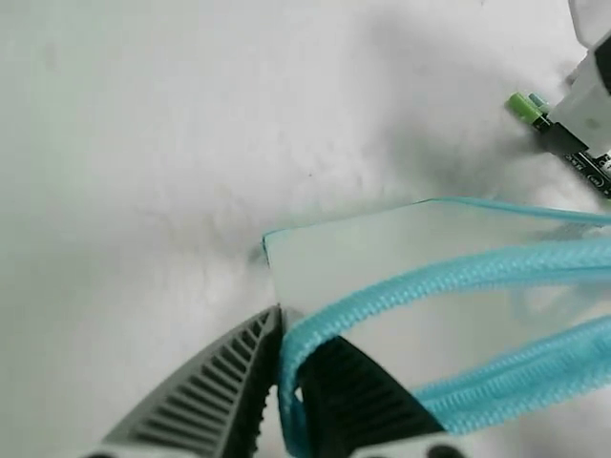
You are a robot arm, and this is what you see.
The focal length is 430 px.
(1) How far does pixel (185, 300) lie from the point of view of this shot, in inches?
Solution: Pixel (185, 300) sits about 12.2 inches away.
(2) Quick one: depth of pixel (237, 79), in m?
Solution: 0.344 meters.
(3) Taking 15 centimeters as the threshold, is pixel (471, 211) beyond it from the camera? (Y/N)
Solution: Y
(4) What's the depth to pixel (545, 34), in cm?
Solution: Around 33.4 centimeters.
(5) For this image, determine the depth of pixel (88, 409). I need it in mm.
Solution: Maybe 297 millimeters.
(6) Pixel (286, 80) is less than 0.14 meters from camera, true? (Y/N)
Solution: N
